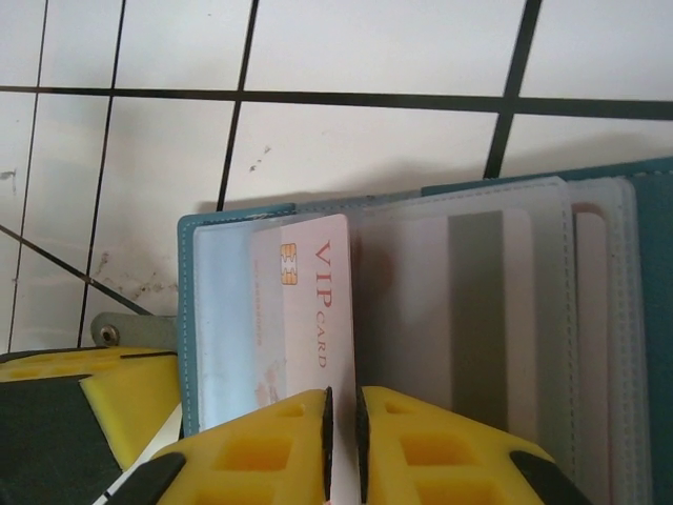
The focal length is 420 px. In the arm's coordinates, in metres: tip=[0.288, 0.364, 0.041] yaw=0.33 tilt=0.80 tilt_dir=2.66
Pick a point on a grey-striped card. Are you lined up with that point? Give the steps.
Grey-striped card: at (473, 305)
Spot straight below the gripper: (345, 410)
Error right in the image ≈ 0.029 m
Error up in the image ≈ 0.024 m
Image right, in the arm's axes = (cos(yaw), sin(yaw)) = (cos(0.33), sin(0.33)) = (0.946, 0.324)
Image up, in the arm's axes = (-sin(yaw), cos(yaw)) = (-0.324, 0.946)
Move = error right × image right + error up × image up = 0.029 × (0.946, 0.324) + 0.024 × (-0.324, 0.946) = (0.020, 0.032) m
Goal = tip + move = (0.288, 0.364) + (0.020, 0.032) = (0.308, 0.396) m
Distance to move = √(0.020² + 0.032²) = 0.038 m
Lined up (within 0.02 m)? 0.038 ≥ 0.02, so no
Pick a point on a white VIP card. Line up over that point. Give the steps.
White VIP card: at (304, 305)
Spot straight below the gripper: (345, 410)
Error right in the image ≈ -0.011 m
Error up in the image ≈ 0.024 m
Image right, in the arm's axes = (cos(yaw), sin(yaw)) = (cos(0.33), sin(0.33)) = (0.946, 0.324)
Image up, in the arm's axes = (-sin(yaw), cos(yaw)) = (-0.324, 0.946)
Move = error right × image right + error up × image up = -0.011 × (0.946, 0.324) + 0.024 × (-0.324, 0.946) = (-0.018, 0.019) m
Goal = tip + move = (0.288, 0.364) + (-0.018, 0.019) = (0.270, 0.383) m
Distance to move = √((-0.018)² + 0.019²) = 0.026 m
Lined up already (within 0.02 m)? 0.026 ≥ 0.02, so no
